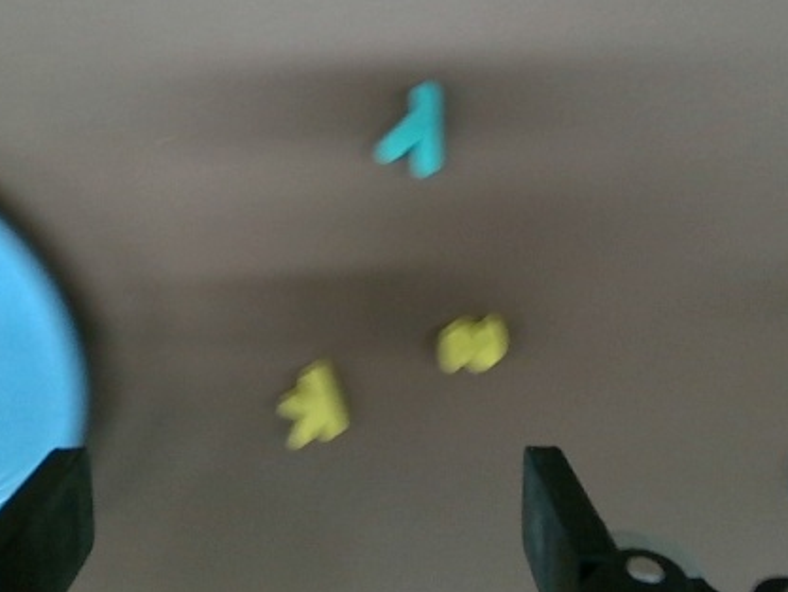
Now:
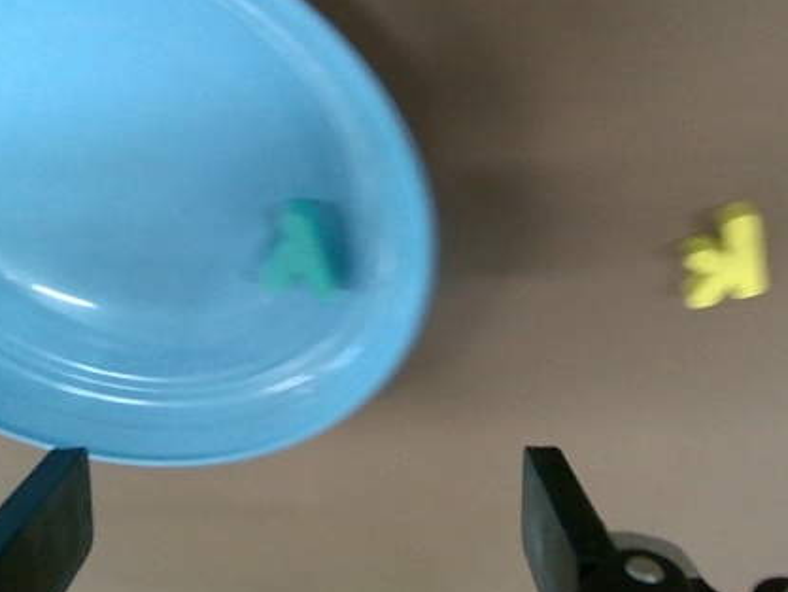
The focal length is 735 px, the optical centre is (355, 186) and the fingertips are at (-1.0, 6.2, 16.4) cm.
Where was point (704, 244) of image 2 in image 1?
[291, 393]
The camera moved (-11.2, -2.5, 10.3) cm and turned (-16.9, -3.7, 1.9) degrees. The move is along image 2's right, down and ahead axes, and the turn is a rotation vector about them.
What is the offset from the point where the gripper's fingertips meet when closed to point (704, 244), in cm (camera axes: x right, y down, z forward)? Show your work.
Same point in image 1: (291, 393)
Lens distortion: small
Corrected for the turn = (291, 393) rotated by (16.9, 3.7, -1.9) degrees = (344, 172)
Shift in x = 344 - 704 = -360 px
Pixels from centre = 344 - 355 = -11 px
Depth = (focal length * move right - pixels from centre * move ahead) / shift = (735 * (-11.2) - (-11) * 10.3) / (-360) = (-8232 - (-113.3)) / (-360) = -8118.7 / (-360) = 22.6 cm
Right of the camera = (x - centre x) * depth / focal length = (704 - 355) * 22.6 / 735 = 10.7 cm
Down from the camera = (y - centre y) * depth / focal length = (244 - 186) * 22.6 / 735 = 1.8 cm
Offset = (right, down, depth) - fingertips = (10.7, 1.8, 22.6) - (-1.0, 6.2, 16.4) = (11.7, -4.4, 6.2) cm
Between the fingers? no
